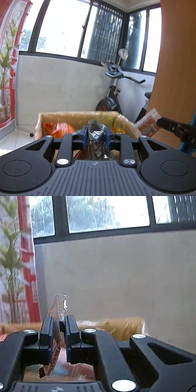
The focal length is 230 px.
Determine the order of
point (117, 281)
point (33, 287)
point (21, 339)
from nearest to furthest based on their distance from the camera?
point (21, 339) → point (33, 287) → point (117, 281)

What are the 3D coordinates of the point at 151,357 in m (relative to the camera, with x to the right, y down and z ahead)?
(0.019, 0.022, 0.076)

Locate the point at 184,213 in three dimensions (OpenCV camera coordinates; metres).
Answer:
(0.721, -0.616, 1.647)

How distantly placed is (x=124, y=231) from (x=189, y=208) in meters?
0.587

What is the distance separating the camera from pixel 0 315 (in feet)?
4.100

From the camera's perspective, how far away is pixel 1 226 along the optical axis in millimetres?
1229

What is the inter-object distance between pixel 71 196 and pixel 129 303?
3.166ft

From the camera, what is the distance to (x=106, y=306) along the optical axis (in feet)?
5.424

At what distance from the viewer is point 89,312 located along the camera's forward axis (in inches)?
65.84

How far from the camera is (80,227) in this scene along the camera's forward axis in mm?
1745

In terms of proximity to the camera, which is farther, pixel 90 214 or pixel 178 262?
pixel 90 214

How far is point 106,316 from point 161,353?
158.7 cm

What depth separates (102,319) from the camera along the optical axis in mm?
1670

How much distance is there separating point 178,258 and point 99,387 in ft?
5.315

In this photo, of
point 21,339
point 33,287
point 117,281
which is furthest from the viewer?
point 117,281

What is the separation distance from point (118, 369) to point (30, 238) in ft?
4.883

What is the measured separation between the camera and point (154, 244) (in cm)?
155.6

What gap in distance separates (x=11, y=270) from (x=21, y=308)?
25.3cm

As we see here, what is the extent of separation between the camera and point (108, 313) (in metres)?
1.660

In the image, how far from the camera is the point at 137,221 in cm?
168.7

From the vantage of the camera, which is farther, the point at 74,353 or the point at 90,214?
the point at 90,214

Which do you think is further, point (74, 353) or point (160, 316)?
point (160, 316)

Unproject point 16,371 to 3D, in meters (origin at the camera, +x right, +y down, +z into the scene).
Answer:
(-0.026, 0.026, 0.067)
